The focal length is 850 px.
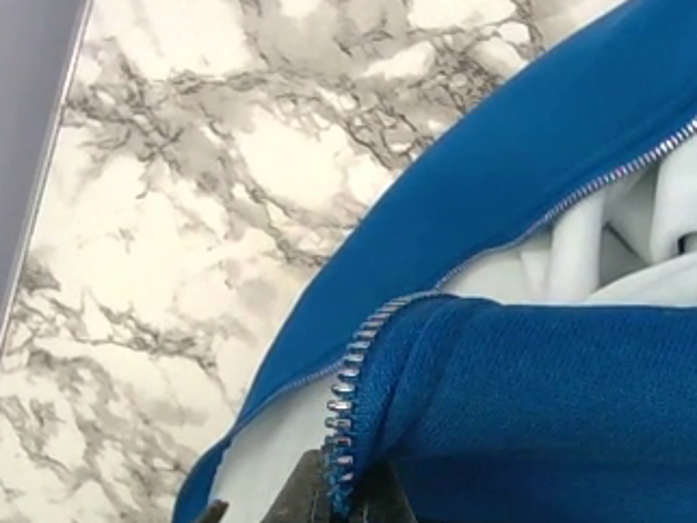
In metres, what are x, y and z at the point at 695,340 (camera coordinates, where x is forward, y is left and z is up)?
(0.123, -0.052, -0.012)

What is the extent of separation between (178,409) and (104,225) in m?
0.133

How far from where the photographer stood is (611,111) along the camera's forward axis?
33.2 centimetres

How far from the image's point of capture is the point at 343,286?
416 mm

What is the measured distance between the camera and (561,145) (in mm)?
344

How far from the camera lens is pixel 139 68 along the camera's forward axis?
554 mm

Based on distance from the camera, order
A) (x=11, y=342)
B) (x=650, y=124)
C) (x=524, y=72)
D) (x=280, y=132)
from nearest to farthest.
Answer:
(x=650, y=124) < (x=524, y=72) < (x=280, y=132) < (x=11, y=342)

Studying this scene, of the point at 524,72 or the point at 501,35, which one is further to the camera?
the point at 501,35

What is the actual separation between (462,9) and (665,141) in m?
0.158

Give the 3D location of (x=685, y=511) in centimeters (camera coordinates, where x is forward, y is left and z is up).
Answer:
(15.0, -6.2, -4.6)

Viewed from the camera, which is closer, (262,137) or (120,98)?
(262,137)

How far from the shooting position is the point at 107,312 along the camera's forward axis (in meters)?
0.546

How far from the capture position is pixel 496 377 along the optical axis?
12.6cm

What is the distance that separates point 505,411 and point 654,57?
0.239 meters

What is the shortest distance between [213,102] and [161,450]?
0.210 metres

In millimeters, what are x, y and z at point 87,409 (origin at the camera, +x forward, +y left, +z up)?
(545, 167, -96)

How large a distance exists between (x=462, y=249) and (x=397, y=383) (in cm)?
27.3

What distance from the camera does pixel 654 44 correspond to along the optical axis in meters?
0.324

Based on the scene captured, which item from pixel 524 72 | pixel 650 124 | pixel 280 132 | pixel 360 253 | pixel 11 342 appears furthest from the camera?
pixel 11 342

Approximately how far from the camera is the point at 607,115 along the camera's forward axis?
0.333 meters

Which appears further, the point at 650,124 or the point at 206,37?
the point at 206,37

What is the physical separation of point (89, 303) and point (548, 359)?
0.473m

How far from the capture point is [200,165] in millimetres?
519
